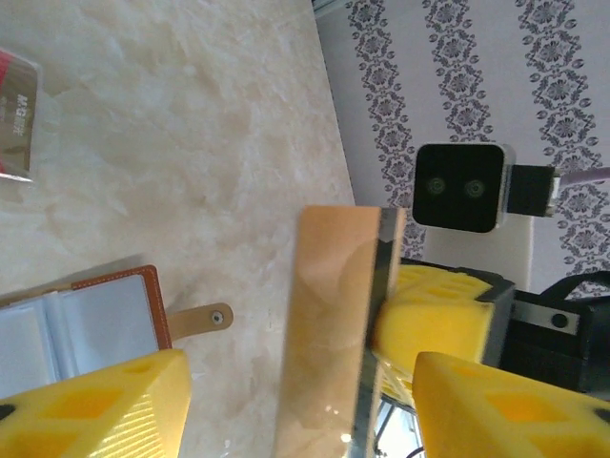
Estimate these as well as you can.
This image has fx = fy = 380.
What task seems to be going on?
Two grippers seem to be handling a flat brown object near a notebook.
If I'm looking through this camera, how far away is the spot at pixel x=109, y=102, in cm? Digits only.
28.2
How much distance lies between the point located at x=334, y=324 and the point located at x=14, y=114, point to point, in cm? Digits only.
23.0
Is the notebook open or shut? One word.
Open
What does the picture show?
A gripper's yellow fingers are in front of a marbled surface with an open notebook, a clear-and-red package and a flat brown object held by another yellow-fingered gripper.
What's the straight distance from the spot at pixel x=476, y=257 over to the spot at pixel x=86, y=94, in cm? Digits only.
27.7
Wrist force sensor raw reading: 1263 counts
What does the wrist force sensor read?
The wrist force sensor reads 1263 counts.
